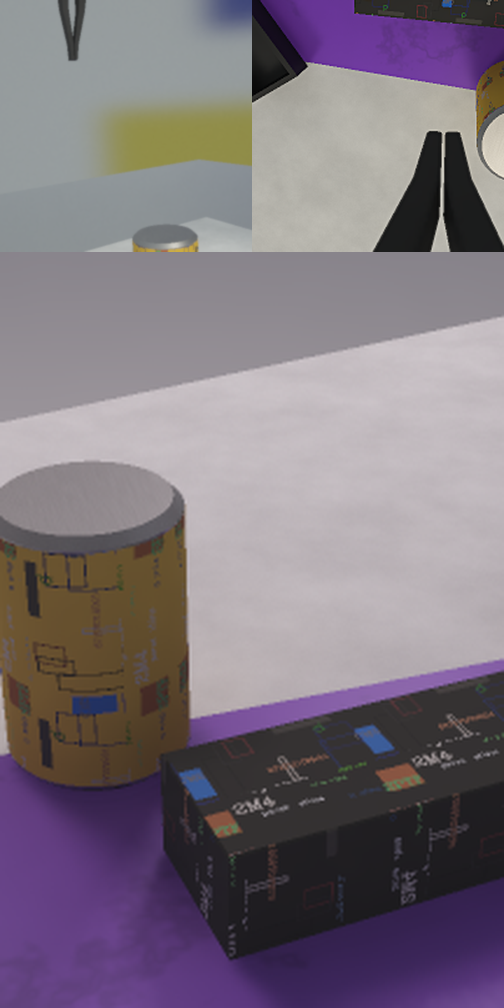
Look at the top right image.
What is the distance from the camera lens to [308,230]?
1.855ft

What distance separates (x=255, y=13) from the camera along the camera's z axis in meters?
0.427

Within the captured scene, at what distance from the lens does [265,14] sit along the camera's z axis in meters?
0.441

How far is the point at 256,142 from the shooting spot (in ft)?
1.715
